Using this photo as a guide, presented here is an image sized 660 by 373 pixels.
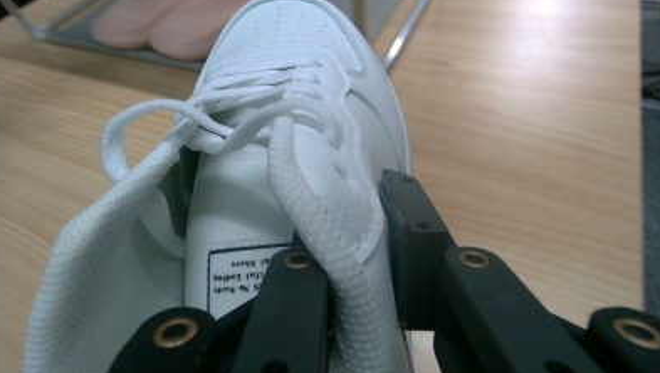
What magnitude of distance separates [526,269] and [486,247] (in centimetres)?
2.6

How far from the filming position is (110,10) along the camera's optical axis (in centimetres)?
43.1

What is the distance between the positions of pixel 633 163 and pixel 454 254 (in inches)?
10.41

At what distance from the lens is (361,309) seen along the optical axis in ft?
0.234

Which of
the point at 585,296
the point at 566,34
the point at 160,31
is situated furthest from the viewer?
the point at 160,31

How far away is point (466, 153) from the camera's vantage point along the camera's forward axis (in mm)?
280

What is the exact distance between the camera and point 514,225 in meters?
0.239

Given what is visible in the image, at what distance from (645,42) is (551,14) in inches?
49.39

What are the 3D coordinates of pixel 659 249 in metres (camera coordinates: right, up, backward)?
(0.771, -0.148, -0.845)

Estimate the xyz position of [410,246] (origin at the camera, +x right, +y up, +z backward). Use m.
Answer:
(0.017, -0.012, -0.076)

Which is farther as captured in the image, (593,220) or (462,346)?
(593,220)

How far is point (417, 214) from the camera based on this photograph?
8.2 cm

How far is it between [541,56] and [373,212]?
0.334 metres

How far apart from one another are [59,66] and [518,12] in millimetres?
533

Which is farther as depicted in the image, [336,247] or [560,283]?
[560,283]

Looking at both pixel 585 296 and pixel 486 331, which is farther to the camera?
pixel 585 296

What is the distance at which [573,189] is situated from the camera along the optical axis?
0.249m

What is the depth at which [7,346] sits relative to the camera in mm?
238

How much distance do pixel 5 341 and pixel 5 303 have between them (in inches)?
1.18

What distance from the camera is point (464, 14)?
0.388m

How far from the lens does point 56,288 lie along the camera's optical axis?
2.80 inches

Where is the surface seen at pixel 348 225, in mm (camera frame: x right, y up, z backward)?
(4, -9, -81)

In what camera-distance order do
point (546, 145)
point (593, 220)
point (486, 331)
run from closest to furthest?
point (486, 331), point (593, 220), point (546, 145)
